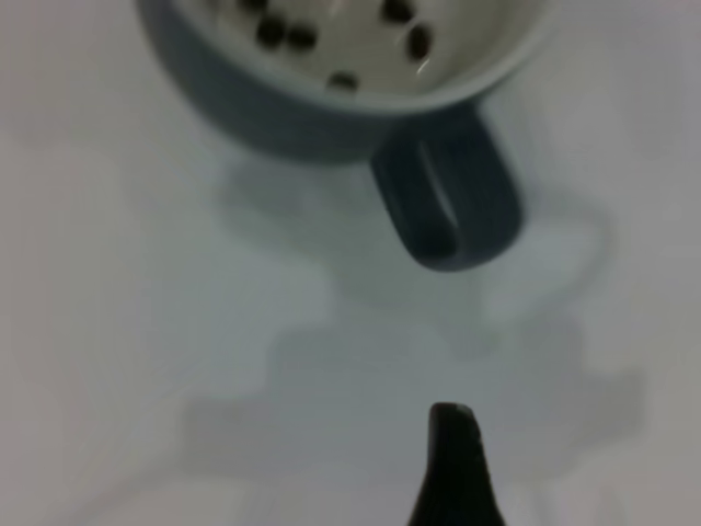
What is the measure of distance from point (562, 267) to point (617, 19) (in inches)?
3.42

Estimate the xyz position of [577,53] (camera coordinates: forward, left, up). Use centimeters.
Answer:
(22.9, -7.9, 7.3)

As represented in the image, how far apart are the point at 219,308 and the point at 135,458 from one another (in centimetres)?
5.4

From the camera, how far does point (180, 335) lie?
0.212 metres

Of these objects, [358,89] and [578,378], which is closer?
[358,89]

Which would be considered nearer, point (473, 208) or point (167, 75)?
point (167, 75)

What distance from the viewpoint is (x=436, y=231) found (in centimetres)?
22.5

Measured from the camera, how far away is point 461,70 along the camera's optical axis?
220 millimetres

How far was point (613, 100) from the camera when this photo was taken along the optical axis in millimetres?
233

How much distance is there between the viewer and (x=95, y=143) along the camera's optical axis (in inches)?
8.00

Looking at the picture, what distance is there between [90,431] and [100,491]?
2.0 cm

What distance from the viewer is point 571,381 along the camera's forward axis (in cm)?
24.0

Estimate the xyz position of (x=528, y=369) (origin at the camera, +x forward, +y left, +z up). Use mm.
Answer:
(236, -65, -36)

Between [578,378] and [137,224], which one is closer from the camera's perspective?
[137,224]

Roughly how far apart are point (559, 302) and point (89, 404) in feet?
0.526

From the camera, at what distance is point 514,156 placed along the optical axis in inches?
8.96

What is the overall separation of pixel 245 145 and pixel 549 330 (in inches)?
4.83

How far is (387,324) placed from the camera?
225 mm

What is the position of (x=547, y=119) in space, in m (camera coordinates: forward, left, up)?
(0.229, -0.069, 0.051)

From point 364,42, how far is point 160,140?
72mm

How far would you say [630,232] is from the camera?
239mm
